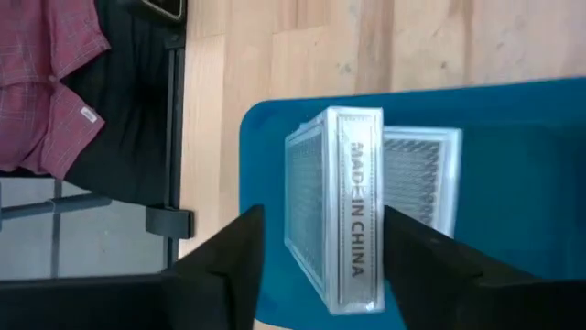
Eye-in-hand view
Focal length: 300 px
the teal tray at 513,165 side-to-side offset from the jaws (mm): 119 right
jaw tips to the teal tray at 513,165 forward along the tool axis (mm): 67
